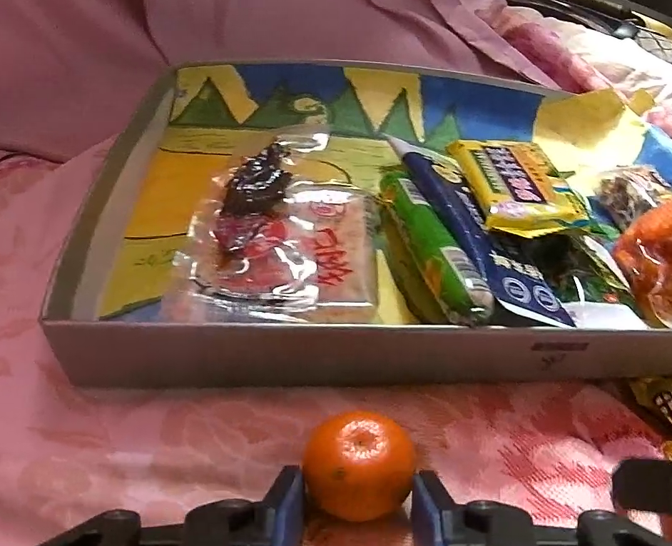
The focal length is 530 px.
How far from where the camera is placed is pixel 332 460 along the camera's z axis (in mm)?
129

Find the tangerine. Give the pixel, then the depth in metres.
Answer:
(359, 464), 0.127 metres

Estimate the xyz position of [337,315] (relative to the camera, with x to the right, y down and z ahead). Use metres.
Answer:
(0.000, 0.014, 0.179)

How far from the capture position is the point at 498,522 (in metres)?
0.088

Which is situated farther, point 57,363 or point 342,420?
point 57,363

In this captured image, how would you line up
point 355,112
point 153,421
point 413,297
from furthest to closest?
1. point 355,112
2. point 413,297
3. point 153,421

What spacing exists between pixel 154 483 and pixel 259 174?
5.44 inches

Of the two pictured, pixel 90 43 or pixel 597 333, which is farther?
pixel 90 43

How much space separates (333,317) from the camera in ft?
0.585

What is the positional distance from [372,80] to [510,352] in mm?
243

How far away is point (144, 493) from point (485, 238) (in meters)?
0.161

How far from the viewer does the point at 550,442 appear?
172 mm

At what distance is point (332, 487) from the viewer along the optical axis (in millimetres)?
128

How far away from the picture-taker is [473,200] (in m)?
0.246

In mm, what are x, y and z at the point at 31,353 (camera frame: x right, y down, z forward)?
(-120, 27, 183)

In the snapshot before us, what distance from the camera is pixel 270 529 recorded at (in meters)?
0.094

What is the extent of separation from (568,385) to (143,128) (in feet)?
0.851

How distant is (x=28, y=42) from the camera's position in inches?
13.19
